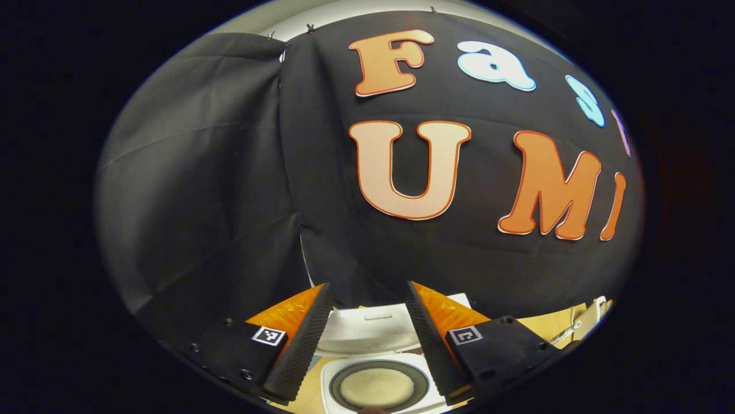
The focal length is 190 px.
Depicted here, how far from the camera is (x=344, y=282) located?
80.4 centimetres

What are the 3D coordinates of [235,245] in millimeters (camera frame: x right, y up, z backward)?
(-405, -122, -453)

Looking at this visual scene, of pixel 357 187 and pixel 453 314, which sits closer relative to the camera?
pixel 453 314

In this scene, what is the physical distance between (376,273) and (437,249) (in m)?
0.29

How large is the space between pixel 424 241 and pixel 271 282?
0.58 metres

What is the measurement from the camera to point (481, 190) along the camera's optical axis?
38.9 centimetres

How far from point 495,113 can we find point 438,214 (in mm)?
342

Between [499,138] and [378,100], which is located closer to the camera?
[499,138]

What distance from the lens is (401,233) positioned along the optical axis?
552mm

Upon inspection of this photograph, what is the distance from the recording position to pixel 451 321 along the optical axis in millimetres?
79

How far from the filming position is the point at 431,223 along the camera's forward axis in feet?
1.60

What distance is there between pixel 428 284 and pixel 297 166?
26.51 inches

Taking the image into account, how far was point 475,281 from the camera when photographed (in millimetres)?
466

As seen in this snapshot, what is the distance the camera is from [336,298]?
86.9 cm

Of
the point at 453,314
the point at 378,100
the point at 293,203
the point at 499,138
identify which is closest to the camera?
the point at 453,314

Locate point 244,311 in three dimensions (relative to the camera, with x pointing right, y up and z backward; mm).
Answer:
(-426, -402, -440)

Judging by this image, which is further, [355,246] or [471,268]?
[355,246]

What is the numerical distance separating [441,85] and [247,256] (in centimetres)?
81.2

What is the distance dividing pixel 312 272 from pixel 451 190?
70.4cm

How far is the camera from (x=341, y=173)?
62.0cm

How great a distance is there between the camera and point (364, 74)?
42.5 centimetres

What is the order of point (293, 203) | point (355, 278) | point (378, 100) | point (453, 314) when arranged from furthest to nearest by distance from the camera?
point (355, 278) → point (293, 203) → point (378, 100) → point (453, 314)

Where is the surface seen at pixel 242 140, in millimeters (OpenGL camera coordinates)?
(-392, 251, -442)
